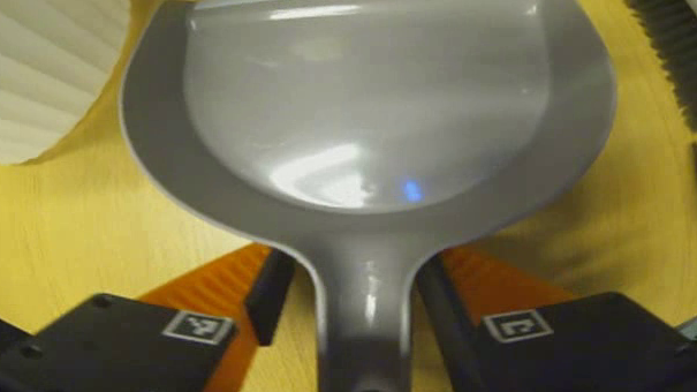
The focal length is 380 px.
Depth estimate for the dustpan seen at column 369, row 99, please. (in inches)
5.8
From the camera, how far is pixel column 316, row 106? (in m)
0.148
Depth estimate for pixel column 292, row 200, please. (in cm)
14.2
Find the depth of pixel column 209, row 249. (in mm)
148
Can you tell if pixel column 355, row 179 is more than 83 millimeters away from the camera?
Yes
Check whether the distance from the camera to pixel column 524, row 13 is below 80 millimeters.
No
